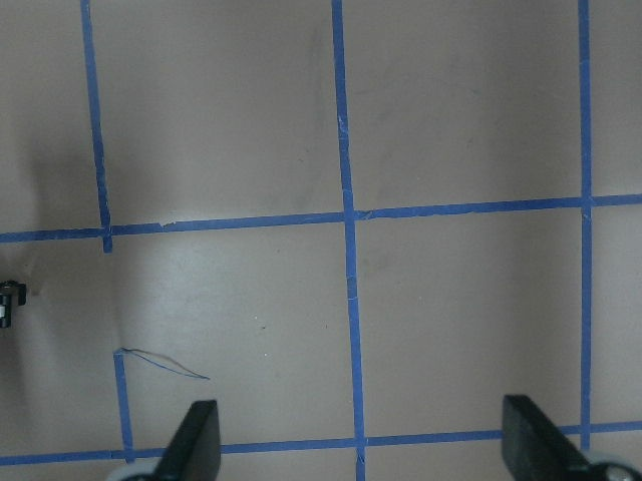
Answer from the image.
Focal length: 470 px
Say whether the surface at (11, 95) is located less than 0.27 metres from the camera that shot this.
no
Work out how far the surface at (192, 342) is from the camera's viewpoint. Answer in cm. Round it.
49 centimetres or so.
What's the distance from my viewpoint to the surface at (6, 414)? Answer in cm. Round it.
The depth is 50 centimetres.
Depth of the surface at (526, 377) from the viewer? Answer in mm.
Maybe 488 millimetres.
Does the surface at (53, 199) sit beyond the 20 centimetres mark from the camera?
yes
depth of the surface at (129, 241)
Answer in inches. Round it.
19 inches, roughly.
